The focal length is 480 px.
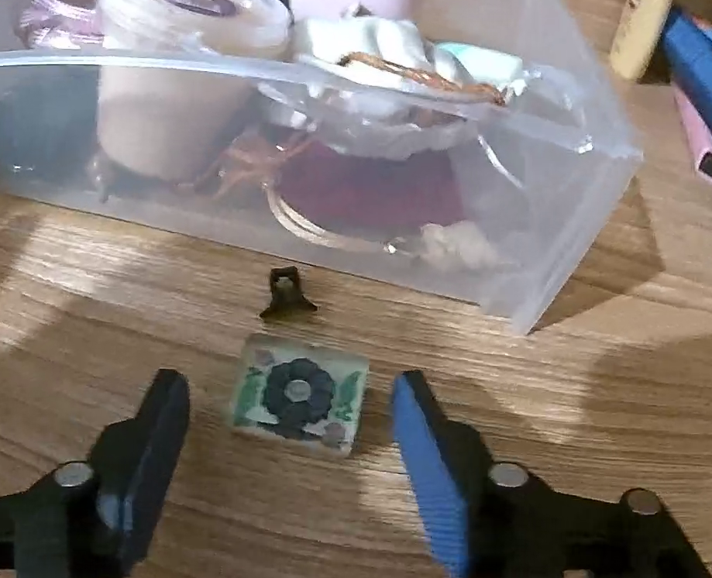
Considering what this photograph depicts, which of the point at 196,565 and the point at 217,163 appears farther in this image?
the point at 217,163

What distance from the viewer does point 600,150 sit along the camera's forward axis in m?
0.094

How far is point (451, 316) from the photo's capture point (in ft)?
0.514

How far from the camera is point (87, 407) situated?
12.2 cm

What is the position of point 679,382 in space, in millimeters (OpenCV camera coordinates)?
(124, 36, 149)

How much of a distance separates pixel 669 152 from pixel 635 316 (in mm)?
149

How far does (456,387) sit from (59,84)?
0.149 meters

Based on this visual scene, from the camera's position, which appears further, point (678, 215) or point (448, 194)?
point (678, 215)

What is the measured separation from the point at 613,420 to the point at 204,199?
0.500 feet

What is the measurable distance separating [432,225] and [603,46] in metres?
0.314

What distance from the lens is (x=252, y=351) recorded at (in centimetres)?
14.0

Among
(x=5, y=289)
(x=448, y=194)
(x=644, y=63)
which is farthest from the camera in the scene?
(x=644, y=63)

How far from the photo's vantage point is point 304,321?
14.9 centimetres

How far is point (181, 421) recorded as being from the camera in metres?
0.102

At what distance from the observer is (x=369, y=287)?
0.526 ft

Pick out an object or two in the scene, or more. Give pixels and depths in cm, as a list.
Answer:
- small flower tile (298, 394): 12.2 cm
- desk (294, 562): 10.6 cm

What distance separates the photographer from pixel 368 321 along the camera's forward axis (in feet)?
0.500

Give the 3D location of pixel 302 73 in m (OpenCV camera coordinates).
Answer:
(-0.011, -0.047, 0.097)
